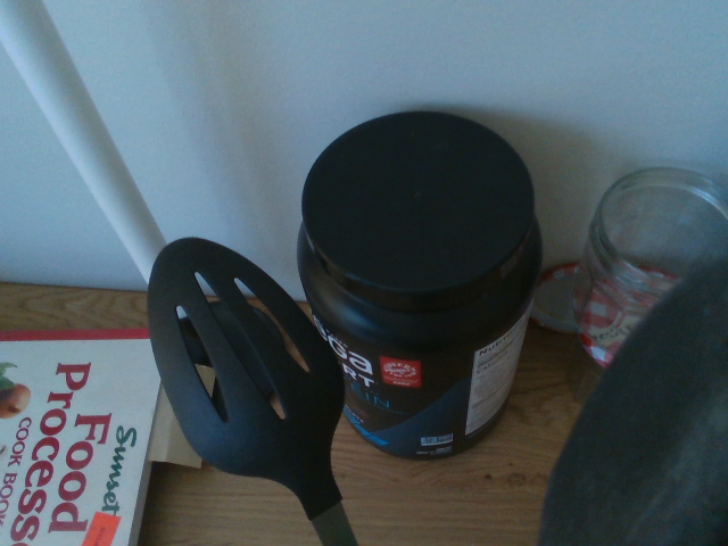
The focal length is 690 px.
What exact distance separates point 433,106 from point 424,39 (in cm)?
4.7

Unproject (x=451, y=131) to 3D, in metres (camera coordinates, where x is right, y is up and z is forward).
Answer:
(0.046, 0.072, 0.370)

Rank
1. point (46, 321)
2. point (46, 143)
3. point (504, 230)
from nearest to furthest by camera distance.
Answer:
point (504, 230)
point (46, 143)
point (46, 321)

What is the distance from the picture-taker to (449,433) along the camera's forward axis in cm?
44.5

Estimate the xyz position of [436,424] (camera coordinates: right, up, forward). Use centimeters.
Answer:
(4.4, -9.8, 42.8)

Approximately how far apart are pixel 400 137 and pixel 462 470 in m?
0.24

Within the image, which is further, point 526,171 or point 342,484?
point 342,484

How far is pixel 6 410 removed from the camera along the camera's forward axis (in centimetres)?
50.9

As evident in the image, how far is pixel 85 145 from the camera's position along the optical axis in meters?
0.31

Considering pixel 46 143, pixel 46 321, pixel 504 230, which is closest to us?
pixel 504 230

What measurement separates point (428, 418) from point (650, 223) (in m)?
0.18

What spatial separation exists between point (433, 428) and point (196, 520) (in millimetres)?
180

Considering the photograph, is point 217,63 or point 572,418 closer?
point 217,63

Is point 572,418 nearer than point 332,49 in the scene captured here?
No

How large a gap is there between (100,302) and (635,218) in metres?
0.42

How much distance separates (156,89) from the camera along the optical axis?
39.6 centimetres

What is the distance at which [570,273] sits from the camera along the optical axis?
1.757 feet

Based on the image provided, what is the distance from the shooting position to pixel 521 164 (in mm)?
355

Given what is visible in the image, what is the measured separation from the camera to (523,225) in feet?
1.10

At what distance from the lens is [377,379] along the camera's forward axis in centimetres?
38.3

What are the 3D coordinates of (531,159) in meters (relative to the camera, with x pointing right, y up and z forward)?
(0.103, 0.066, 0.430)

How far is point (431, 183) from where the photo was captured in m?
0.35

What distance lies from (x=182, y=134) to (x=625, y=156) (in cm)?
27.2
